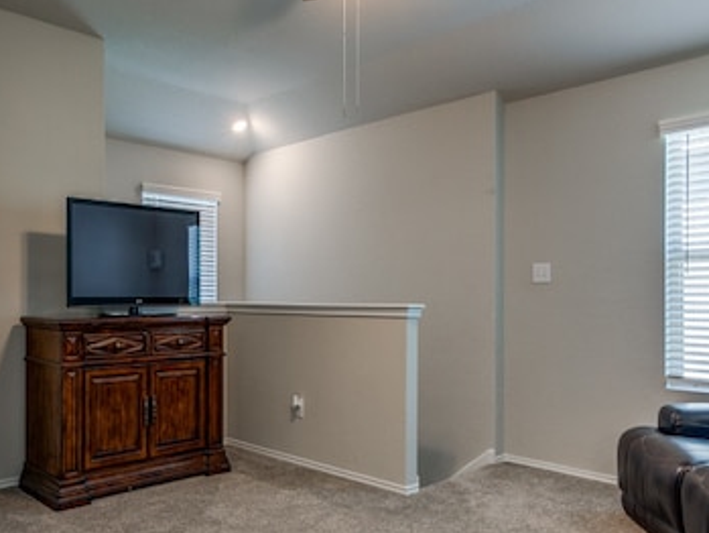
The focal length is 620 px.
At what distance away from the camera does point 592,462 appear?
406cm

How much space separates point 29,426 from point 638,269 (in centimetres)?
373

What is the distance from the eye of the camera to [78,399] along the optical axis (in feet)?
10.3

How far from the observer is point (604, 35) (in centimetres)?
383

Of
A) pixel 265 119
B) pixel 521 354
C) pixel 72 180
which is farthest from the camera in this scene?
pixel 265 119

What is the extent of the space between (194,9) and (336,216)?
2198 millimetres

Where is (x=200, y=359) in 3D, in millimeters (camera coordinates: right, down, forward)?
(-974, 579, 3766)

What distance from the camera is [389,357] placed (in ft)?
12.0

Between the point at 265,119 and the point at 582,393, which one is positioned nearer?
the point at 582,393

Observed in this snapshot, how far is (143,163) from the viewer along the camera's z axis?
5.20m

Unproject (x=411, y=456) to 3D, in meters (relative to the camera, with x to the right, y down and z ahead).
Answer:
(0.31, 1.09, 3.59)

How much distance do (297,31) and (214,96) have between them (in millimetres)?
1345

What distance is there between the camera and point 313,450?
399 cm

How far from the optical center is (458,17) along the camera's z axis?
3.89m

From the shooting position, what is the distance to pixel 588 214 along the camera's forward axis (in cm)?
418

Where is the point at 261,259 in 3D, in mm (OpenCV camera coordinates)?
(-921, -63, 5914)

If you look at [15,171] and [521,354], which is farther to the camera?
[521,354]

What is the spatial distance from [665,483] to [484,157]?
94.3 inches

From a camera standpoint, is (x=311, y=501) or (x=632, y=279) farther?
(x=632, y=279)

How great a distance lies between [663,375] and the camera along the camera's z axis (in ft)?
12.7

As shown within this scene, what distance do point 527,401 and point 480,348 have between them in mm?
457

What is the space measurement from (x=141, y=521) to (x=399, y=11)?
3140 mm

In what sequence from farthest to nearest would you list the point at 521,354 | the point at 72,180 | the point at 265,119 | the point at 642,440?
the point at 265,119, the point at 521,354, the point at 72,180, the point at 642,440
